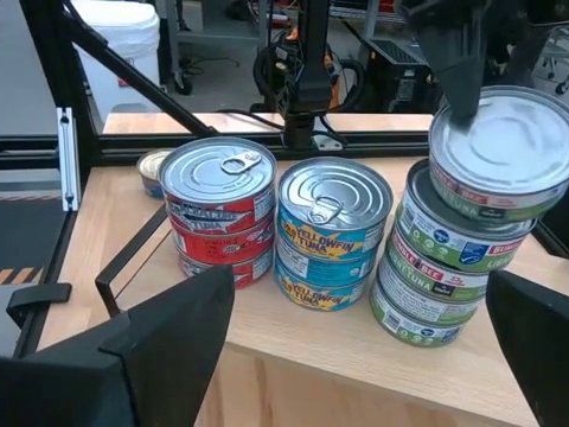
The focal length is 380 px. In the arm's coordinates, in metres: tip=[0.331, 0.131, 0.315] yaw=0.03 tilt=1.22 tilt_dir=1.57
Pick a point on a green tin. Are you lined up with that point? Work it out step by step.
Green tin: at (505, 148)
Spot straight below the gripper: below the image
Gap right in the image: about 0.092 m
Gap up in the image: about 0.118 m
Image right, in the arm's axes = (cos(yaw), sin(yaw)) = (cos(0.03), sin(0.03)) = (1.000, 0.030)
Image up, in the arm's axes = (-sin(yaw), cos(yaw)) = (-0.030, 1.000)
Move = gap right * image right + gap up * image up = 0.092 * (1.000, 0.030) + 0.118 * (-0.030, 1.000) = (0.088, 0.121) m
Goal = tip + move = (0.331, 0.131) + (0.088, 0.121) = (0.419, 0.252) m
Distance to move = sqrt(0.088^2 + 0.121^2) = 0.150 m
Lined up (within 0.02 m)? 0.150 >= 0.02, so no
